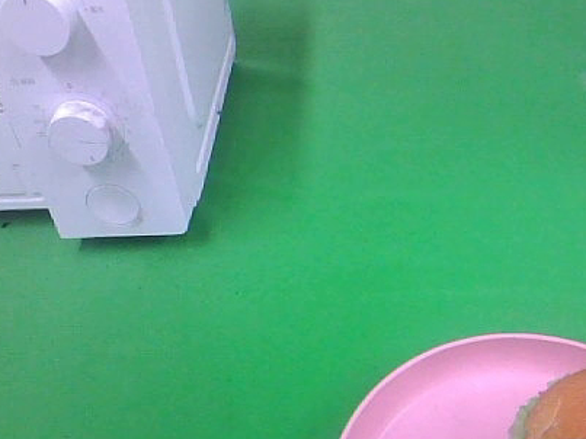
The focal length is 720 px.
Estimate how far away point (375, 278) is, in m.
0.512
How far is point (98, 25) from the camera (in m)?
0.412
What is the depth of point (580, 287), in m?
0.499
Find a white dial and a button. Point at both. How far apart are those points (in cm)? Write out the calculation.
White dial: at (37, 15), depth ≈ 39.1 cm
Button: at (111, 204), depth ≈ 50.3 cm
Offset in the image plane ≈ 8.4 cm
Depth offset = 50.3 - 39.1 = 11.2 cm
Straight-line distance = √(offset in the image plane² + depth offset²) = √(8.4² + 11.2²) = 14.0 cm
